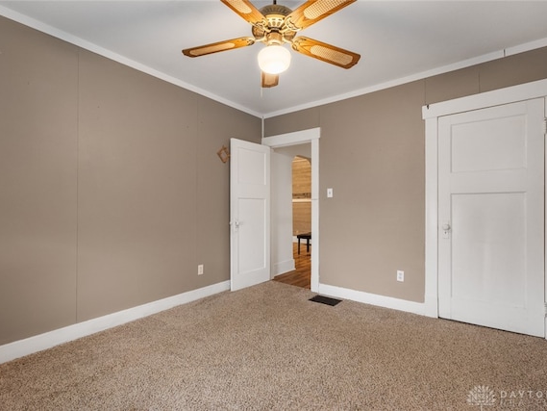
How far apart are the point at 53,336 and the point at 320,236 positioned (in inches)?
112

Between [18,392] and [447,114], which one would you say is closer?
[18,392]

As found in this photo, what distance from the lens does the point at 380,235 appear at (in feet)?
10.4

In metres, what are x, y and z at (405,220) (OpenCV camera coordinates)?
(1.41, 0.16, 3.02)

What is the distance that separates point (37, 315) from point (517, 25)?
4300mm

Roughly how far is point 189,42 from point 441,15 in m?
1.96

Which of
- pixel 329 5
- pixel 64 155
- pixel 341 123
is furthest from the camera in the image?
pixel 341 123

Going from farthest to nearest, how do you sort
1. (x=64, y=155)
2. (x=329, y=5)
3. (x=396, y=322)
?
(x=396, y=322), (x=64, y=155), (x=329, y=5)

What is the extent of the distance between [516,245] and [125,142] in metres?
3.65

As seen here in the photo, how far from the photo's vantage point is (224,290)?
3586 mm

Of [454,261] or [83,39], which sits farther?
[454,261]

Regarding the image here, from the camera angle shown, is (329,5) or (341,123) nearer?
(329,5)

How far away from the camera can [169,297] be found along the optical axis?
2.98 metres

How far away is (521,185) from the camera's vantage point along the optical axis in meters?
2.44

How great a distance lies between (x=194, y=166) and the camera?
10.7 ft

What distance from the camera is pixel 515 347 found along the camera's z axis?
86.7 inches

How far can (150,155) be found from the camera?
282 cm

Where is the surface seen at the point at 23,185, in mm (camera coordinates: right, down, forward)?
(-1865, -151, 2019)

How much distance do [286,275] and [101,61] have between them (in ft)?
11.8

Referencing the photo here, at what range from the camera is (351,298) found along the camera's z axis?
3.35 metres

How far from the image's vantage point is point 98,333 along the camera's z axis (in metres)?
2.38

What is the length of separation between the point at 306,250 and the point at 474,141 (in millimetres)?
4617

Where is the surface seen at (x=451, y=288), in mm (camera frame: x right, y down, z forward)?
(1732, 806, 2755)
